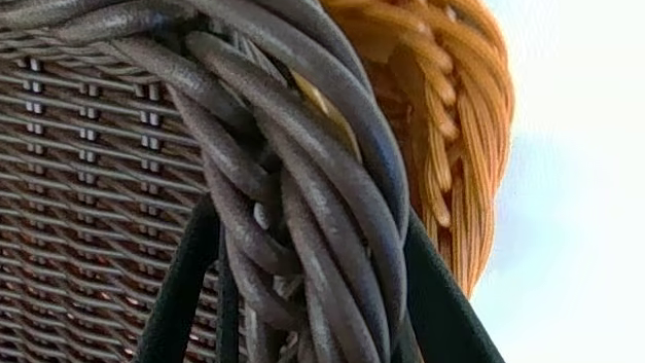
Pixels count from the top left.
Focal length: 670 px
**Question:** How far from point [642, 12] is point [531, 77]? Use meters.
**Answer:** 0.040m

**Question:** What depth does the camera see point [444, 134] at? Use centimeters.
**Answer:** 14.1cm

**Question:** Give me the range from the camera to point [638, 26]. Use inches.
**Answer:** 9.7in

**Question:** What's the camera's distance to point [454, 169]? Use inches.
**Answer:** 5.7in

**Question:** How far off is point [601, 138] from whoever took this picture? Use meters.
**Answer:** 0.261m

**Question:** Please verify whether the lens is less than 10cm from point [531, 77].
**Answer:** no

